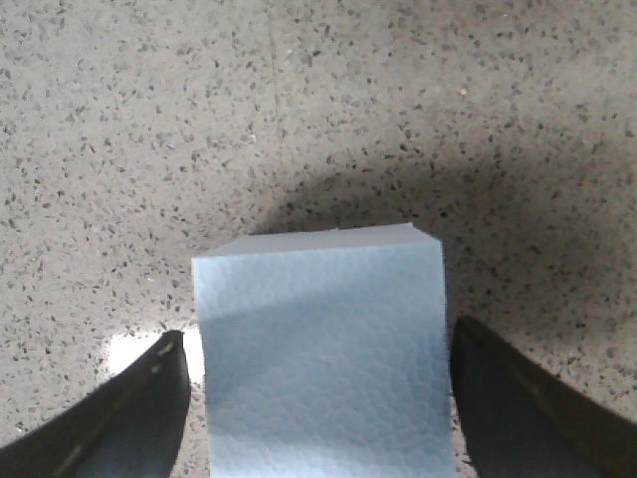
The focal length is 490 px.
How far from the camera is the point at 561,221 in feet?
0.562

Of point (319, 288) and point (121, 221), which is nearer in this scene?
point (319, 288)

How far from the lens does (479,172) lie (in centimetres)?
17.2

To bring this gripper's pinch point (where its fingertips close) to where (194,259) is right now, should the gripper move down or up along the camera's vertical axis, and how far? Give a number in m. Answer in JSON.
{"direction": "up", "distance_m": 0.024}

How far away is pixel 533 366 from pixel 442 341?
0.093ft

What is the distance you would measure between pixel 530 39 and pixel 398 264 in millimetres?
105

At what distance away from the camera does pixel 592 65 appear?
0.168 m

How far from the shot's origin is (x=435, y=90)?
172 mm

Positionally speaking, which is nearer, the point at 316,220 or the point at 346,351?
the point at 346,351

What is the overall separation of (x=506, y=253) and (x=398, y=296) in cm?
7.4

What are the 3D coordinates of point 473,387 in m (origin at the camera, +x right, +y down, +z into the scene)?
(0.033, 0.033, 0.102)

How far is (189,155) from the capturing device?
17.9cm

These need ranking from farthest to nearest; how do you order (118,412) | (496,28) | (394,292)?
(496,28) > (394,292) > (118,412)

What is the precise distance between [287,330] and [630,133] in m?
0.137

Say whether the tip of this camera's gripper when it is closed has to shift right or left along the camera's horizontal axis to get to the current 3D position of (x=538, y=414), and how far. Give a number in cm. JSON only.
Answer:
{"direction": "right", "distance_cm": 3.1}

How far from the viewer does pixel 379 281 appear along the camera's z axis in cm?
11.7

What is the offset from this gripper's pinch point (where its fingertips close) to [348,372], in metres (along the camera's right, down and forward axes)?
(0.005, 0.003, 0.002)

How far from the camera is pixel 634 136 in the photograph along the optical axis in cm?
16.8

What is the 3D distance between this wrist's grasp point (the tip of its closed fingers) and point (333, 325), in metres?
0.009

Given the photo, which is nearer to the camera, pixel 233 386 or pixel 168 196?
pixel 233 386

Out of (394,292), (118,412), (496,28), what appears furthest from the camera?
(496,28)

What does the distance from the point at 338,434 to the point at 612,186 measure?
126 mm

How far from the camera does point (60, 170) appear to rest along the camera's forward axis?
18.3 centimetres

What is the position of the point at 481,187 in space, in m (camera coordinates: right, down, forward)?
(0.058, -0.014, 0.173)

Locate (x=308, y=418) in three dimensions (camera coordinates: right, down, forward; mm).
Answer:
(-2, 46, 119)

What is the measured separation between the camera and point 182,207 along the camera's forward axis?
7.09 inches

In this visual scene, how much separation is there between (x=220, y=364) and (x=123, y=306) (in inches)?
3.15
